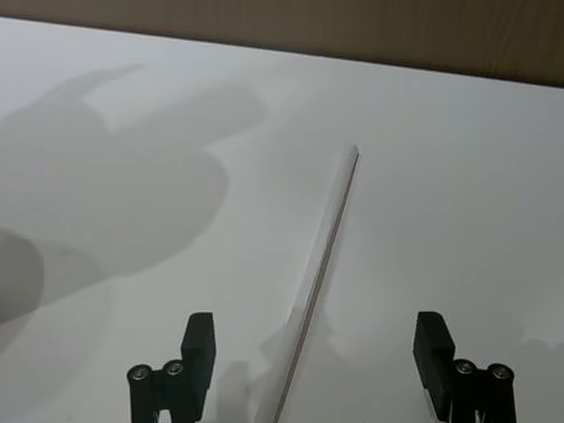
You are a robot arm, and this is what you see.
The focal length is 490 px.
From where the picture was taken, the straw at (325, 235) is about 0.248 meters away.
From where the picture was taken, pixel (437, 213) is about 0.258 meters away.
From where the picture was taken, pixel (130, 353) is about 0.201 meters away.
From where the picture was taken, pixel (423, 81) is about 0.346 meters away.
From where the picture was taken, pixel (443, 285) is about 0.226 meters away.
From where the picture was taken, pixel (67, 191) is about 0.273 meters away.
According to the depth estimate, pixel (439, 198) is 0.266 meters from the camera.
